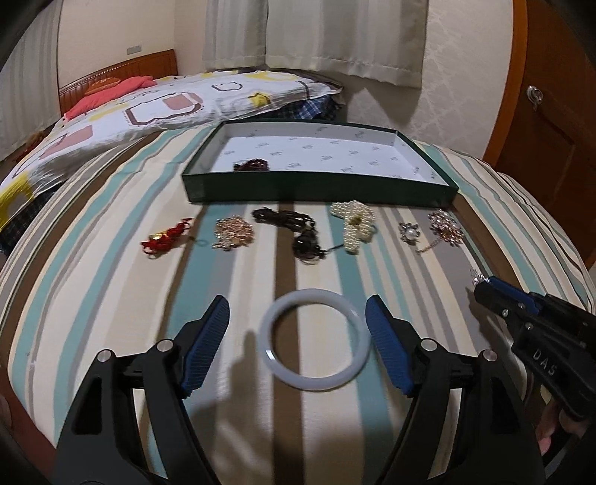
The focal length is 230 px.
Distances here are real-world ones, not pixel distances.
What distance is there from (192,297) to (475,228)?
12.70 inches

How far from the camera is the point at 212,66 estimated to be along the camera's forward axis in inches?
48.56

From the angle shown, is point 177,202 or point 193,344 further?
point 177,202

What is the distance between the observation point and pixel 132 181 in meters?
0.262

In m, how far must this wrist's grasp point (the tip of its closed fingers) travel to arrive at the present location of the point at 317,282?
0.041

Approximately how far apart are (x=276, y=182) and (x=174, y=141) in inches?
11.71

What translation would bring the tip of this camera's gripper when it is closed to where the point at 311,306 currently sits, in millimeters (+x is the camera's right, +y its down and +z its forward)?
(10, 11, 23)

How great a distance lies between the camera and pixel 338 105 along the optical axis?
0.967m

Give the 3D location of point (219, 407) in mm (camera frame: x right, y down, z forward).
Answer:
(-44, 94, 98)

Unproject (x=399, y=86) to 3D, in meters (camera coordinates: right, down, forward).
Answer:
(0.424, -0.642, 0.732)

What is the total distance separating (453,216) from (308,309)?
229mm

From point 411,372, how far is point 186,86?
43.39 inches

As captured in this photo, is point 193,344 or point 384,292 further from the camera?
point 384,292

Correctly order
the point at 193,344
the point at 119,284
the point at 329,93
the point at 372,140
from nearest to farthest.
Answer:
the point at 193,344 < the point at 119,284 < the point at 372,140 < the point at 329,93

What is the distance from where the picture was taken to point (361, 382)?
4.52 inches

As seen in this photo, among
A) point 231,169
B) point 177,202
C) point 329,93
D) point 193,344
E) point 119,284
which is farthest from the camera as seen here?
point 329,93

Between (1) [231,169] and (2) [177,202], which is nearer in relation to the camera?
(2) [177,202]

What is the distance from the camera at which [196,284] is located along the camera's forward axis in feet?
0.518

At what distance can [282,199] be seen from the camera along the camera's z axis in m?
0.236

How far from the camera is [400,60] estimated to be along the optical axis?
59.4 centimetres

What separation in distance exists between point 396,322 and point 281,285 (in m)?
0.094

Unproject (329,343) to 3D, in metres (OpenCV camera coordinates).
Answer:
(0.020, 0.065, 0.134)

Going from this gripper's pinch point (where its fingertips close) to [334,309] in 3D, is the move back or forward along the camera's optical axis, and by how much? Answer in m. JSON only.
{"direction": "forward", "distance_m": 0.022}

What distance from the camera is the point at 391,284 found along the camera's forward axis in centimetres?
16.9

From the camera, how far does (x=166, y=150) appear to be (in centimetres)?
33.4

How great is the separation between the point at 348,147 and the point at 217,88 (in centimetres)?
64.6

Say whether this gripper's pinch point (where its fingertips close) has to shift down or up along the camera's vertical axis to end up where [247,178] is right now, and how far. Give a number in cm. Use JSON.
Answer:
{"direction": "up", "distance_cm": 9.5}
